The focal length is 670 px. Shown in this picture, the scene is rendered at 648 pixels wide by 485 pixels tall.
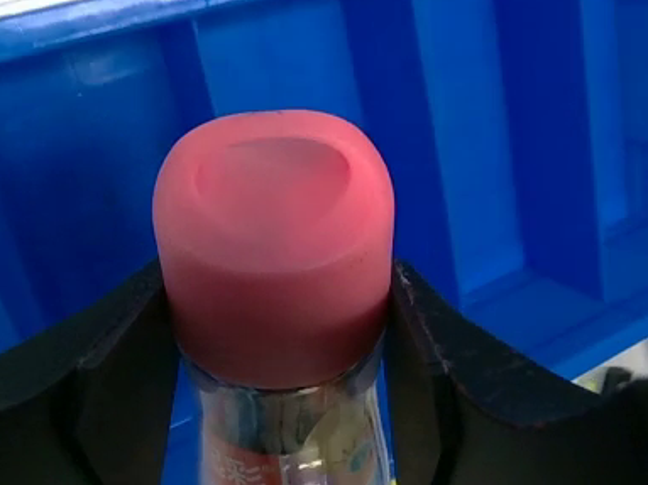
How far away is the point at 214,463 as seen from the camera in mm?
147

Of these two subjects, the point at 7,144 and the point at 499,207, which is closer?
the point at 7,144

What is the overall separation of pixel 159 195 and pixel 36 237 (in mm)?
165

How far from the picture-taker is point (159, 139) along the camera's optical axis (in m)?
0.268

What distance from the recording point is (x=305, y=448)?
5.38 inches

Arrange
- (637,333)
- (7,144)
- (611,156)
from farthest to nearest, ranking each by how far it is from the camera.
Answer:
1. (611,156)
2. (637,333)
3. (7,144)

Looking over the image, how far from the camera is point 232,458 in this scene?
141 millimetres

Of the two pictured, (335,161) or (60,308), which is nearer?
(335,161)

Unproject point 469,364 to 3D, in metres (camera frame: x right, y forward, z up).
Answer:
(0.019, 0.088, -0.016)

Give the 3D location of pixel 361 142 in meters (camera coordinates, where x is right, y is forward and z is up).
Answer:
(0.007, 0.128, 0.019)

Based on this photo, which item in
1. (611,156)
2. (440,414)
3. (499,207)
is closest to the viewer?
(440,414)

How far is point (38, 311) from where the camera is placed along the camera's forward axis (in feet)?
0.859

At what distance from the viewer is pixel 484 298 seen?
354mm

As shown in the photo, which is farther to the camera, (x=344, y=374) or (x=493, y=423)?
(x=344, y=374)

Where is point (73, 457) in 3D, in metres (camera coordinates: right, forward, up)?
(-0.030, 0.080, -0.026)

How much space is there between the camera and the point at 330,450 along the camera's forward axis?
0.139m

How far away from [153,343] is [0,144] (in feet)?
0.545

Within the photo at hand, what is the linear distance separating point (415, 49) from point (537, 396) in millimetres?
198

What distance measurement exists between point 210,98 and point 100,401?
0.175 metres

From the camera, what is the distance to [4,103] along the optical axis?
0.239m

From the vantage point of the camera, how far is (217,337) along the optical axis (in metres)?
0.120

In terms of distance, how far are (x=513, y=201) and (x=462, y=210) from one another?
1.33 inches

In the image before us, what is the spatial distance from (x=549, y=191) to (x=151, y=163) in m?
0.196
